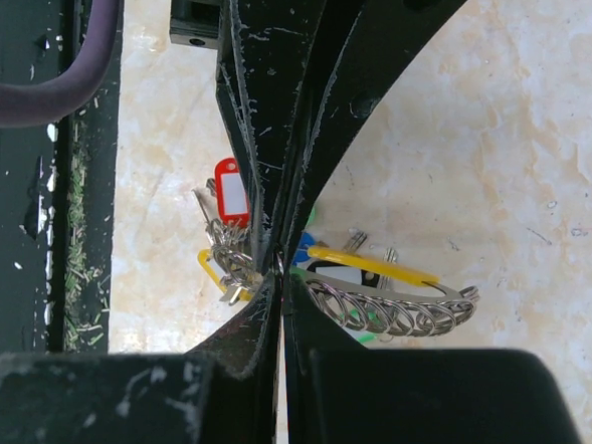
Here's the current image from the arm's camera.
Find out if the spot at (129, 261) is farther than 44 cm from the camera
No
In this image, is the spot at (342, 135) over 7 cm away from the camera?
Yes
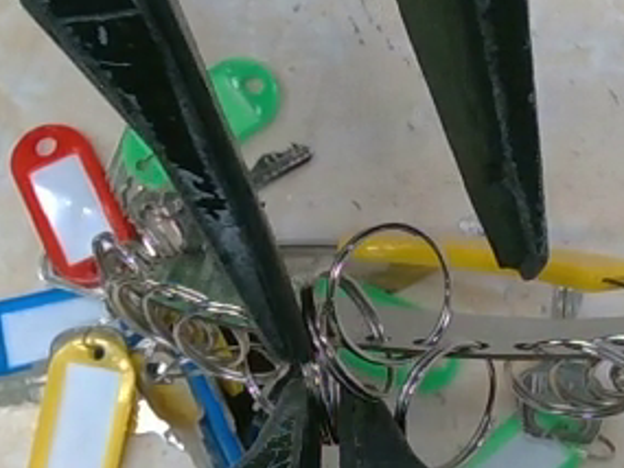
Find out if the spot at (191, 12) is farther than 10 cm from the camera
Yes
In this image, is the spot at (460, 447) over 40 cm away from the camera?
No
